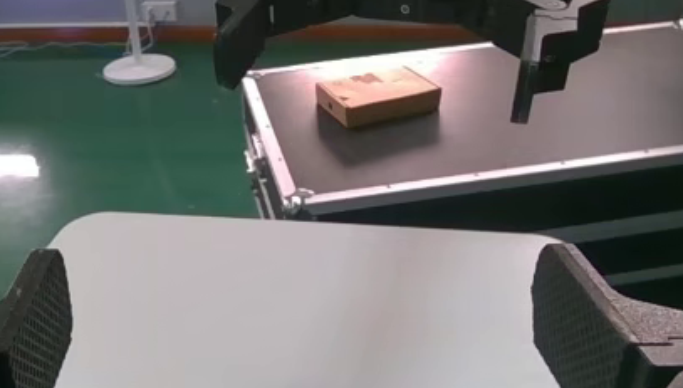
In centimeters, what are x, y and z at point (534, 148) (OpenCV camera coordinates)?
(38.4, -9.0, 154.4)

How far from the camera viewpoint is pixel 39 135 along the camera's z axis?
2.854 meters

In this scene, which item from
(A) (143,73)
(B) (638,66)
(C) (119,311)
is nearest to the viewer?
(C) (119,311)

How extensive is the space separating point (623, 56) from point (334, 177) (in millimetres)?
1015

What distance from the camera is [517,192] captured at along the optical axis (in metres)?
1.486

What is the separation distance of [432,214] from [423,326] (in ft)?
2.511

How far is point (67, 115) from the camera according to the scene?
302.7 centimetres

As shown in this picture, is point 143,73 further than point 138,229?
Yes

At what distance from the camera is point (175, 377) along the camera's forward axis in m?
0.633

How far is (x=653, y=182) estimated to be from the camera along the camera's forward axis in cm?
155.3

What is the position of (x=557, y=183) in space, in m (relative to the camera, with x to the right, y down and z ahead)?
(0.419, -0.018, 1.500)

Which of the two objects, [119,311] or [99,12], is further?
[99,12]

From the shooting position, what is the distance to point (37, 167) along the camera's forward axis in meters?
2.644

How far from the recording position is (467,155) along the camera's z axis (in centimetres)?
151.8

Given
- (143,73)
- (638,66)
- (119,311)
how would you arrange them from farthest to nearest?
(143,73)
(638,66)
(119,311)

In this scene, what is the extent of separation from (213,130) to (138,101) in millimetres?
446

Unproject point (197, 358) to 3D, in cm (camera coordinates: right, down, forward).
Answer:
(-13.3, 15.1, 65.4)

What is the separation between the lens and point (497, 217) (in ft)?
4.943

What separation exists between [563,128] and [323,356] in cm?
111.5

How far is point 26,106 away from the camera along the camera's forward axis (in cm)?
308.9

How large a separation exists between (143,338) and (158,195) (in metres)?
1.913

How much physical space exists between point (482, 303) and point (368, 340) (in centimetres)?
12.6
